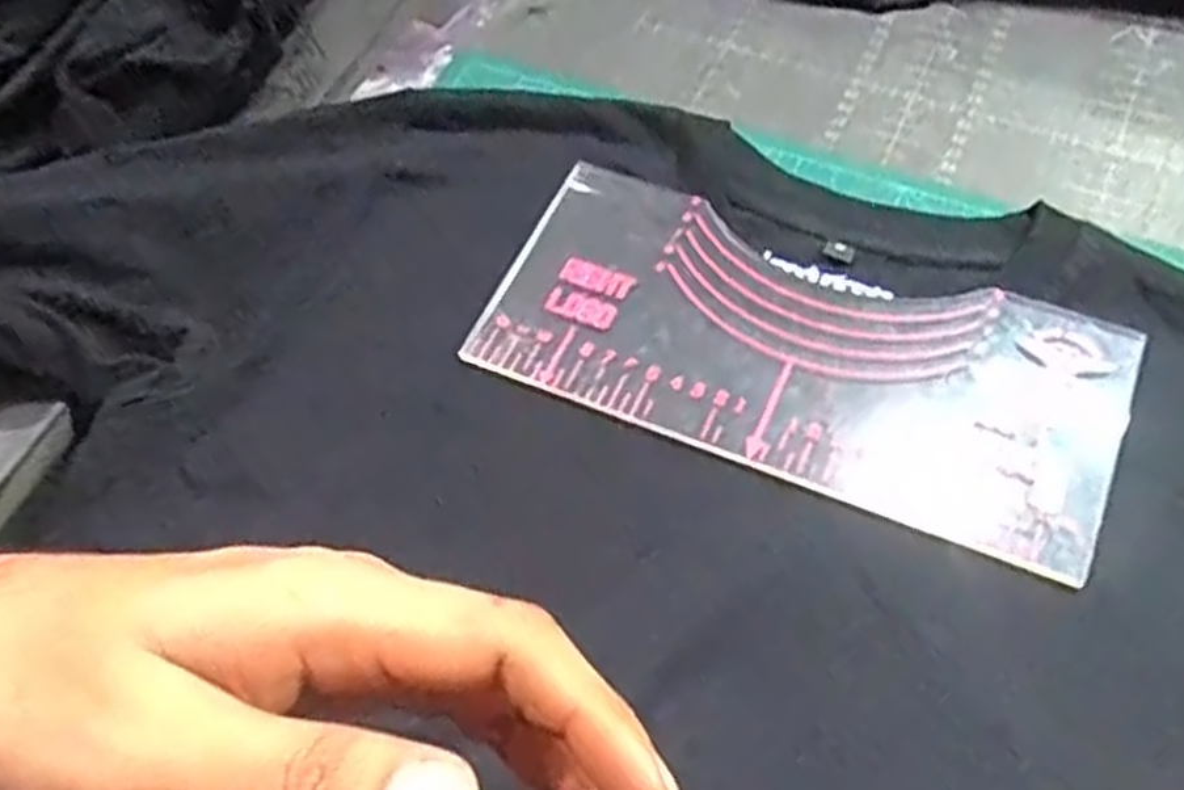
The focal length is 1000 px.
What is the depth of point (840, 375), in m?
0.408
